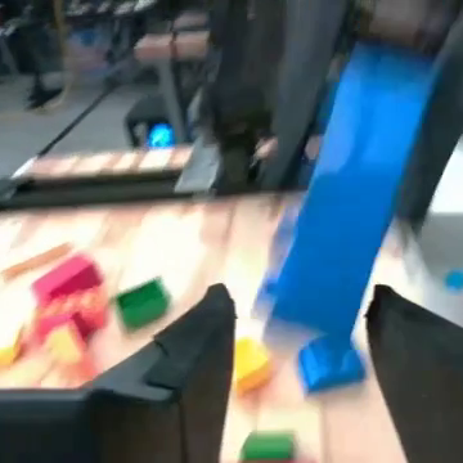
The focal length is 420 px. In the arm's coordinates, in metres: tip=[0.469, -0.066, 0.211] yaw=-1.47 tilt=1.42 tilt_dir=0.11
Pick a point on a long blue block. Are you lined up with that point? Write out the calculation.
Long blue block: at (387, 82)
Spot straight below the gripper: (299, 307)
Gap right in the picture ~ 0.022 m
Gap up in the picture ~ 0.010 m
Picture right, in the arm's axes = (cos(yaw), sin(yaw)) = (cos(-1.47), sin(-1.47)) = (0.101, -0.995)
Picture up, in the arm's axes = (-sin(yaw), cos(yaw)) = (0.995, 0.101)
Move = gap right * picture right + gap up * picture up = 0.022 * (0.101, -0.995) + 0.010 * (0.995, 0.101) = (0.012, -0.021) m
Goal = tip + move = (0.469, -0.066) + (0.012, -0.021) = (0.481, -0.087) m
Length of the move = sqrt(0.012**2 + (-0.021)**2) = 0.024 m
Lined up (within 0.02 m)? 0.024 >= 0.02, so no
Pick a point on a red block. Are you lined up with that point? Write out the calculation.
Red block: at (75, 277)
Spot straight below the gripper: (299, 307)
Gap right in the picture ~ -0.212 m
Gap up in the picture ~ 0.258 m
Picture right, in the arm's axes = (cos(yaw), sin(yaw)) = (cos(-1.47), sin(-1.47)) = (0.101, -0.995)
Picture up, in the arm's axes = (-sin(yaw), cos(yaw)) = (0.995, 0.101)
Move = gap right * picture right + gap up * picture up = -0.212 * (0.101, -0.995) + 0.258 * (0.995, 0.101) = (0.235, 0.237) m
Goal = tip + move = (0.469, -0.066) + (0.235, 0.237) = (0.704, 0.171) m
Length of the move = sqrt(0.235**2 + 0.237**2) = 0.334 m
Lined up (within 0.02 m)? 0.334 >= 0.02, so no
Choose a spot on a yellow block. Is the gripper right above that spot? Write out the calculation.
Yellow block: at (252, 364)
Spot straight below the gripper: (299, 307)
Gap right in the picture ~ -0.033 m
Gap up in the picture ~ 0.142 m (measured parallel to the ground, though from here the point appears below the landing spot)
Picture right, in the arm's axes = (cos(yaw), sin(yaw)) = (cos(-1.47), sin(-1.47)) = (0.101, -0.995)
Picture up, in the arm's axes = (-sin(yaw), cos(yaw)) = (0.995, 0.101)
Move = gap right * picture right + gap up * picture up = -0.033 * (0.101, -0.995) + 0.142 * (0.995, 0.101) = (0.138, 0.047) m
Goal = tip + move = (0.469, -0.066) + (0.138, 0.047) = (0.607, -0.019) m
Length of the move = sqrt(0.138**2 + 0.047**2) = 0.146 m
Lined up (within 0.02 m)? 0.146 >= 0.02, so no
